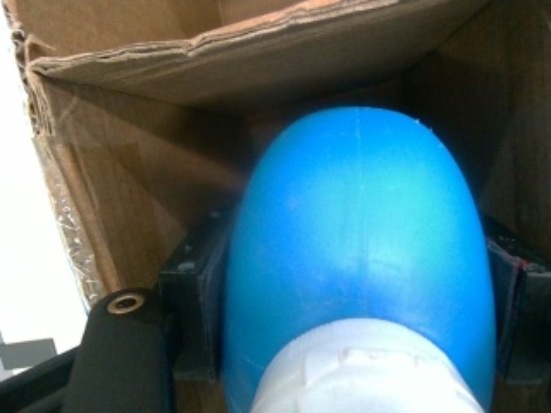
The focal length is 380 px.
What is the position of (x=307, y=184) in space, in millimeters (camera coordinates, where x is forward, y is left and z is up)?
(74, -6, 4)

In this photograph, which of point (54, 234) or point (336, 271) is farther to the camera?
point (54, 234)

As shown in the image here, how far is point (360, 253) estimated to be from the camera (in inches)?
2.63

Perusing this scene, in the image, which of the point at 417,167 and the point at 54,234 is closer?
the point at 417,167

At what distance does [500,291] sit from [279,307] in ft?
0.152

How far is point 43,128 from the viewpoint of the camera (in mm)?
73

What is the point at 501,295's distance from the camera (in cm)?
7.3

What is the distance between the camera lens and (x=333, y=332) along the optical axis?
61 millimetres

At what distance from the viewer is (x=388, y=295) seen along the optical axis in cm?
6.4

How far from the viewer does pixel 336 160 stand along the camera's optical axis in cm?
7.5

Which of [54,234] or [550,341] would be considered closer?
[550,341]

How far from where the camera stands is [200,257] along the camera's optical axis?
0.075 meters

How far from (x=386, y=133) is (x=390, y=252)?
0.088 feet

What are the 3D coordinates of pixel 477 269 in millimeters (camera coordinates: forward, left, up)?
(70, -40, -12)

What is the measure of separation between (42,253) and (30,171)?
2.38 inches

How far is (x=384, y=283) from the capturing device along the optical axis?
0.213 feet

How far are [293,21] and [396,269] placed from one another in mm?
49

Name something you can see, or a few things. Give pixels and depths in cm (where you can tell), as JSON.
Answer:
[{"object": "open box", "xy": [116, 197], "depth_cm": 9.0}, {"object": "white cap", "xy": [364, 369]}, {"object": "rounded blue bottle", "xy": [359, 241], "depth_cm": 6.7}]
